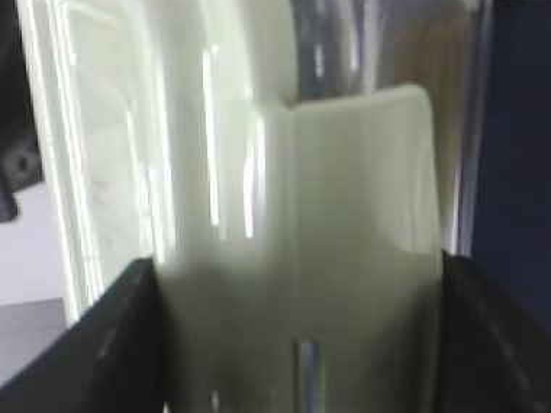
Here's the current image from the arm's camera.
viewer distance to the surface at (312, 171): 8 centimetres
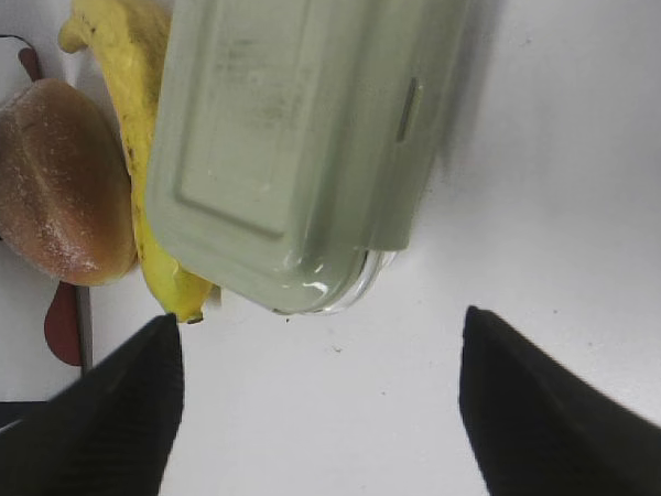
viewer distance to the surface at (355, 106): 15 centimetres
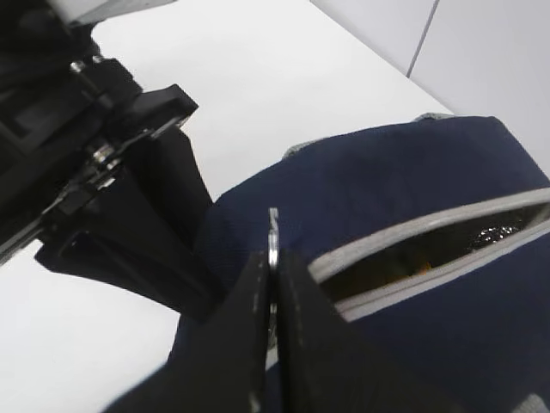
viewer distance to the surface at (250, 124): 55 centimetres
